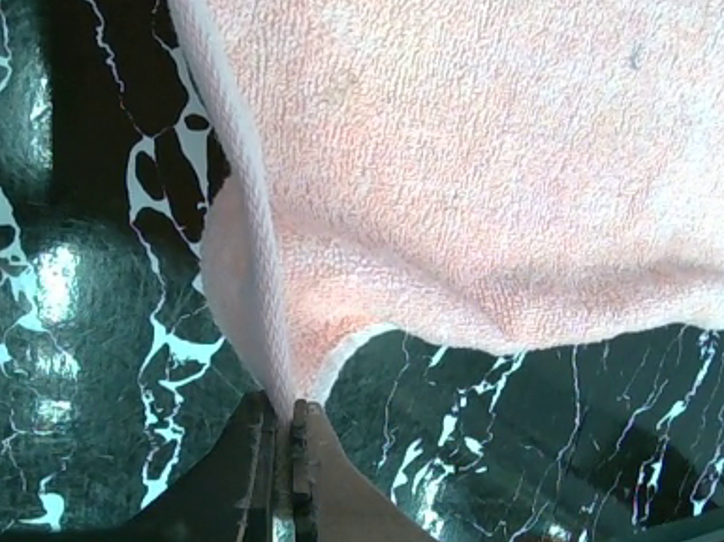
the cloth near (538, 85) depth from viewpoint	0.261 metres
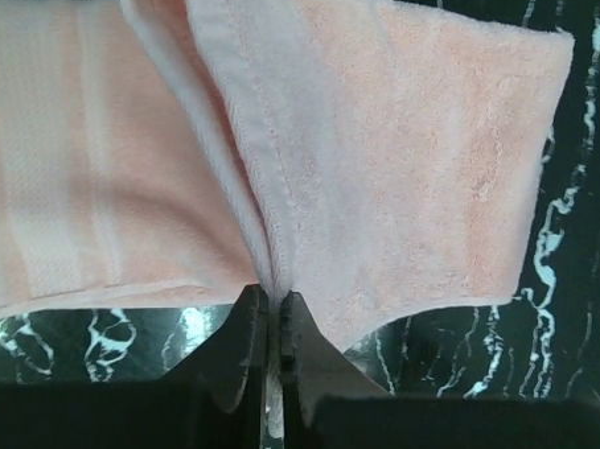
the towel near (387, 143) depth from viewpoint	0.306 metres
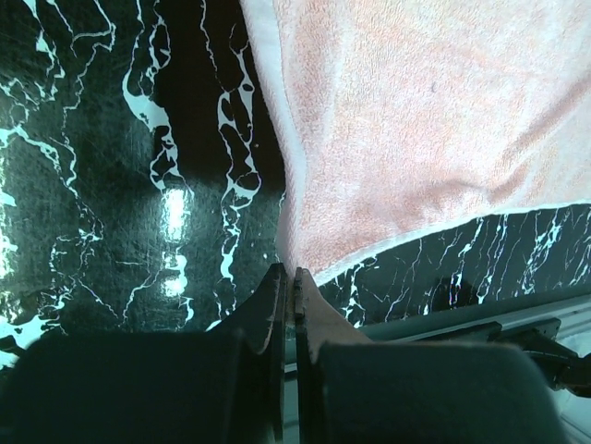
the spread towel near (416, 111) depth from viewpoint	0.277 metres
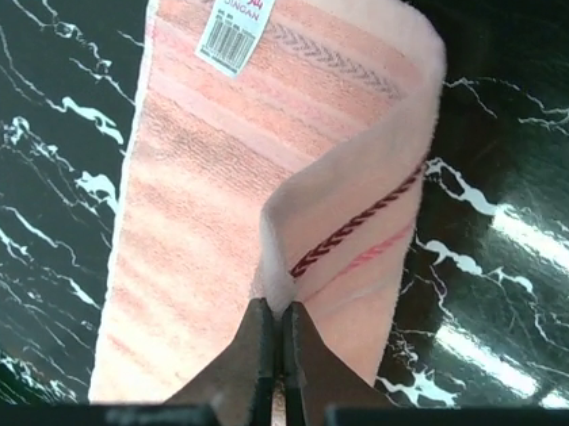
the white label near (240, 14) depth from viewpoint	0.254 metres
